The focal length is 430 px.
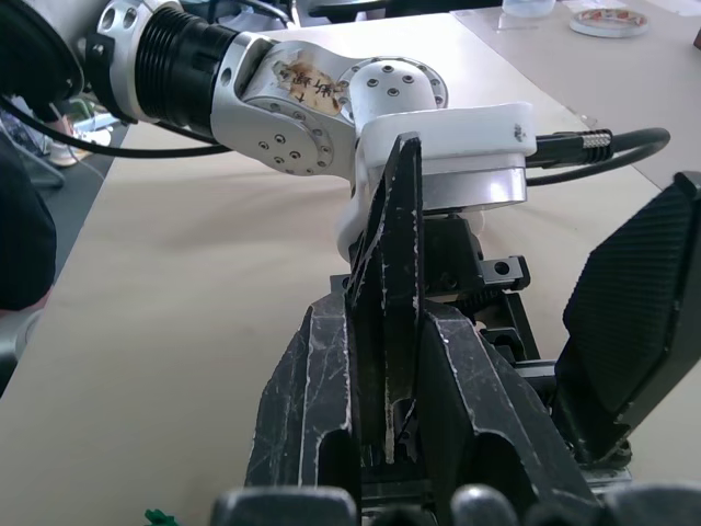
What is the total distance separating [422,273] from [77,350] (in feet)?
0.66

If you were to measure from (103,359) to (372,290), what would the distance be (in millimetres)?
178

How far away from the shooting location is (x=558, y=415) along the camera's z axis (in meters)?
0.11

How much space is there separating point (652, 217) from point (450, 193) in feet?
0.19

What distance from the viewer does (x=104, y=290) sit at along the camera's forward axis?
242 millimetres

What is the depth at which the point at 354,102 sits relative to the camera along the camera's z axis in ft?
0.68

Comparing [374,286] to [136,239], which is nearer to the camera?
[374,286]

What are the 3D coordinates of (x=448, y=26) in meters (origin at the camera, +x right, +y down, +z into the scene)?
(0.137, -0.319, 0.593)

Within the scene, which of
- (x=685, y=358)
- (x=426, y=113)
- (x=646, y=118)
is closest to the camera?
(x=685, y=358)

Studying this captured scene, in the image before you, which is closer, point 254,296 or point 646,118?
point 254,296

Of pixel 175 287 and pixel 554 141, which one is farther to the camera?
pixel 175 287

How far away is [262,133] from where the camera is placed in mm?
219

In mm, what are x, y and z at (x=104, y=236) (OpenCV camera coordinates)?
(-160, -14, 281)

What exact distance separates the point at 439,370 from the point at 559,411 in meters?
0.06

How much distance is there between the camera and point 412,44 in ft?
1.78

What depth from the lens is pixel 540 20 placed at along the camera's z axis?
0.60 metres

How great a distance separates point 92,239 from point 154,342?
0.361 ft

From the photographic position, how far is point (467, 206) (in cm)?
13.3

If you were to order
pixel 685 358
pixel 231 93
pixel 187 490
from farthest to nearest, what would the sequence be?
pixel 231 93
pixel 187 490
pixel 685 358

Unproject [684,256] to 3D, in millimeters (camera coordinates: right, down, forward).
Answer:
(58, 0, 74)

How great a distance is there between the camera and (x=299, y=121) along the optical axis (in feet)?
0.70

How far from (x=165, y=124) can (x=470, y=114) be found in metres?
0.19

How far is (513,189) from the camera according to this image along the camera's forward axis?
5.10 inches
